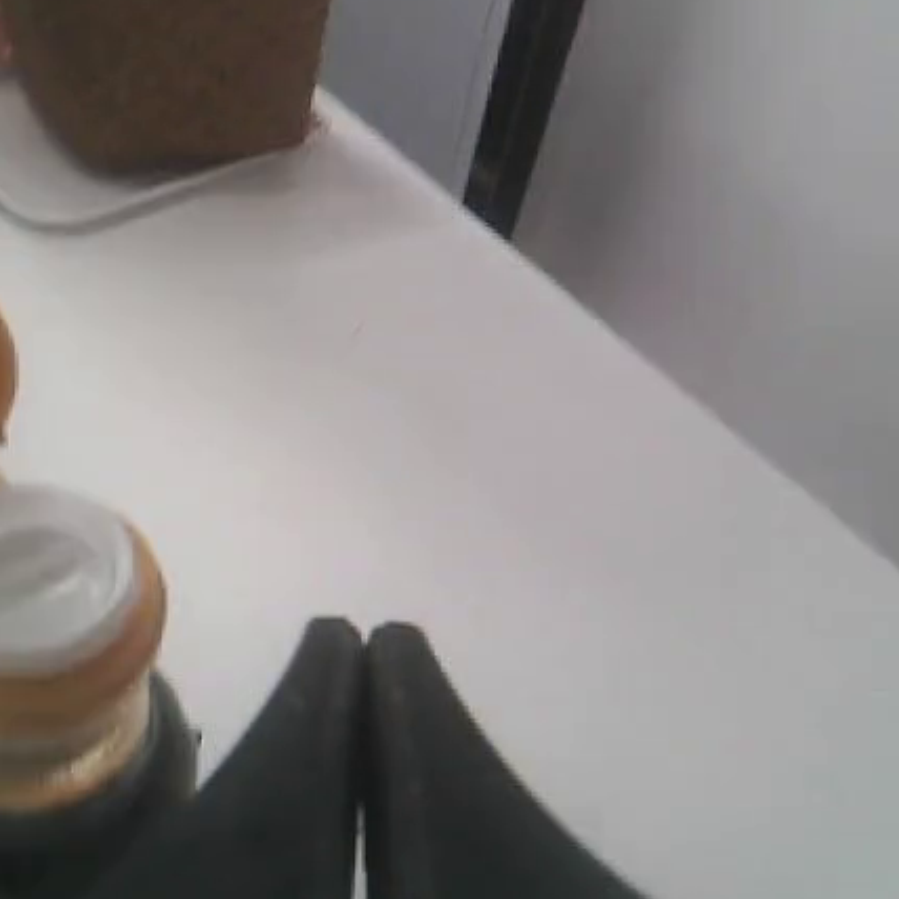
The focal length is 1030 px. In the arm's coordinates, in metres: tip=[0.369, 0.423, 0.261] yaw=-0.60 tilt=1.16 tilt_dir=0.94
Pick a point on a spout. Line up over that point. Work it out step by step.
Spout: pixel (24, 576)
Spot straight below the gripper: below the picture
Offset right in the picture ~ -0.049 m
Offset up in the picture ~ 0.033 m
Picture right, in the arm's axes = (cos(yaw), sin(yaw)) = (cos(-0.60), sin(-0.60)) = (0.825, -0.565)
Picture up, in the arm's axes = (-sin(yaw), cos(yaw)) = (0.565, 0.825)
Move = offset right * picture right + offset up * picture up = -0.049 * (0.825, -0.565) + 0.033 * (0.565, 0.825) = (-0.022, 0.055) m
Goal = tip + move = (0.369, 0.423) + (-0.022, 0.055) = (0.347, 0.478) m
Distance to move = sqrt((-0.022)**2 + 0.055**2) = 0.059 m
Already lined up (within 0.02 m)? 0.059 >= 0.02, so no
